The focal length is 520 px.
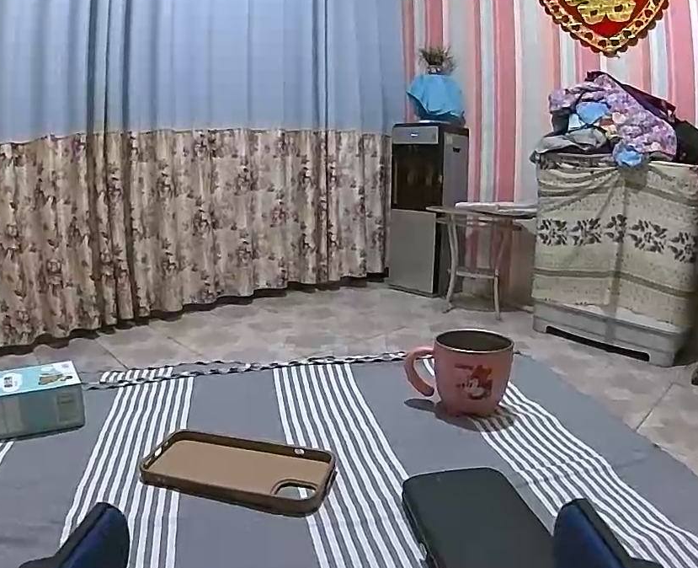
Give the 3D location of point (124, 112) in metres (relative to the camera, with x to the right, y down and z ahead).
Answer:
(-1.052, -0.849, 2.232)

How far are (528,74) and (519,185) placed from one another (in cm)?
67.1

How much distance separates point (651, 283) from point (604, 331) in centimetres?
32.0

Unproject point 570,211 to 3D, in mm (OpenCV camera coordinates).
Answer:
(1000, -355, 2208)

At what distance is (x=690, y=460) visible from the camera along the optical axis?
3.987 ft

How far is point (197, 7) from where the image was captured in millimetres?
2351

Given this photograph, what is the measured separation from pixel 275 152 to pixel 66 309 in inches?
55.10

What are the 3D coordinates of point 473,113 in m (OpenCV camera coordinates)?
(0.761, -1.069, 3.043)

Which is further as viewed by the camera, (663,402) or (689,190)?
(689,190)

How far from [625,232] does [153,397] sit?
208.0cm

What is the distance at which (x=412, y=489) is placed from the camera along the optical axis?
1.134 ft

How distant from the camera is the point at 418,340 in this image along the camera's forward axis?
2258mm

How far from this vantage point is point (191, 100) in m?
2.453

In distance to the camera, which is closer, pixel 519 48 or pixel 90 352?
pixel 90 352

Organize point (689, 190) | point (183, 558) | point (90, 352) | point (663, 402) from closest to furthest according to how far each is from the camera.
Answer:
point (183, 558) → point (663, 402) → point (689, 190) → point (90, 352)

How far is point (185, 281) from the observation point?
2.630m

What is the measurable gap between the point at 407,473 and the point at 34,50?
2401mm

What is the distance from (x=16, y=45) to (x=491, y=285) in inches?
107.51

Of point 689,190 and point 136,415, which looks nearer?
point 136,415

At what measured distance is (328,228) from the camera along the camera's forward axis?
3.138m

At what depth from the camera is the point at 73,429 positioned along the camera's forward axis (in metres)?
0.450

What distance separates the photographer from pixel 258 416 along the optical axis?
1.600 feet

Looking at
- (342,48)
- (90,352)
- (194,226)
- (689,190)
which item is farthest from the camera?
(342,48)
